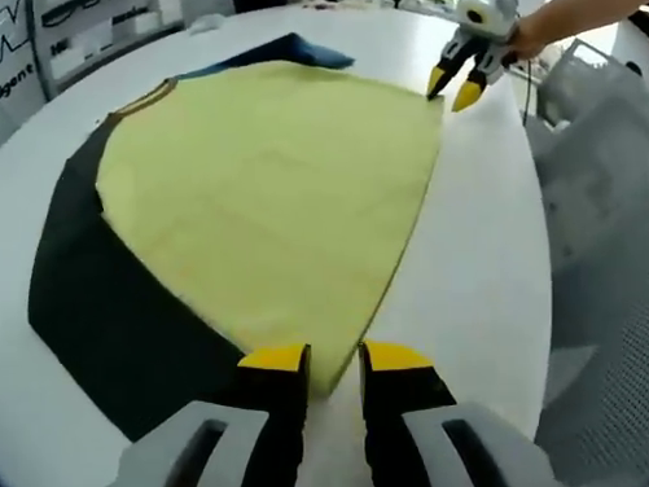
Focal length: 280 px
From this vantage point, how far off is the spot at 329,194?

201 millimetres.

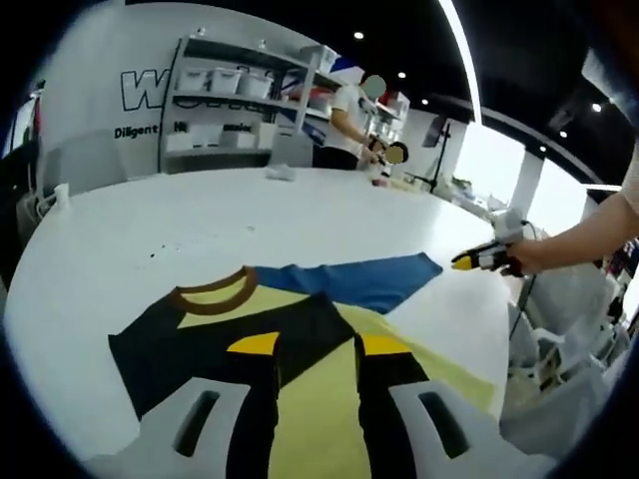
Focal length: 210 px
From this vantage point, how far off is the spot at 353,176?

1387 millimetres.

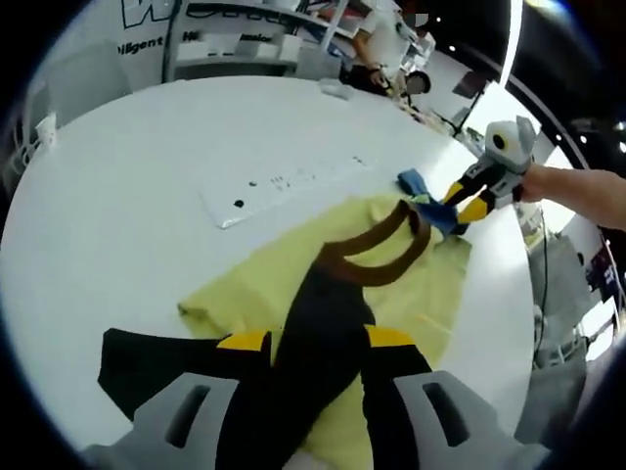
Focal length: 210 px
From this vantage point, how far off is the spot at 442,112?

3581 millimetres.

